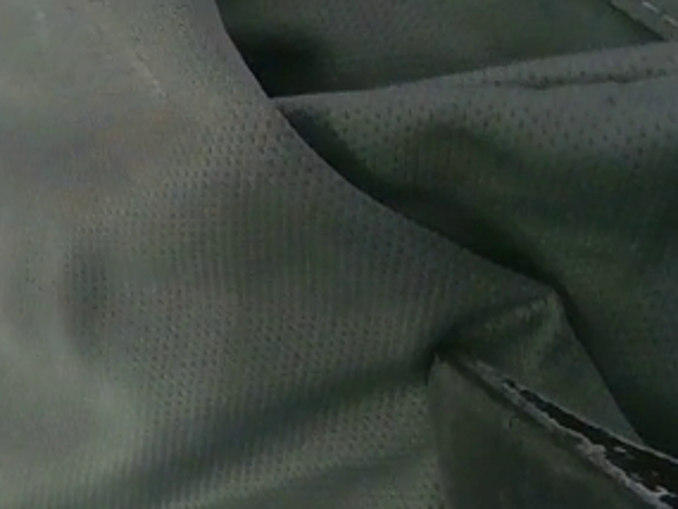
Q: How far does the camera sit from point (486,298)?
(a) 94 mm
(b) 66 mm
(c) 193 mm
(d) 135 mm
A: d
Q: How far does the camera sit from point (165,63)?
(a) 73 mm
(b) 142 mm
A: b
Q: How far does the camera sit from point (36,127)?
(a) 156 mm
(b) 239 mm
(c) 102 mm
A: a
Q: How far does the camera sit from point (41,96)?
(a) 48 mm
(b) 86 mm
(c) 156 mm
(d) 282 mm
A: c
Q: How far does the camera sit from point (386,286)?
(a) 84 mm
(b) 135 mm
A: b
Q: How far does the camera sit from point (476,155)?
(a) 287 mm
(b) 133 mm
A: b
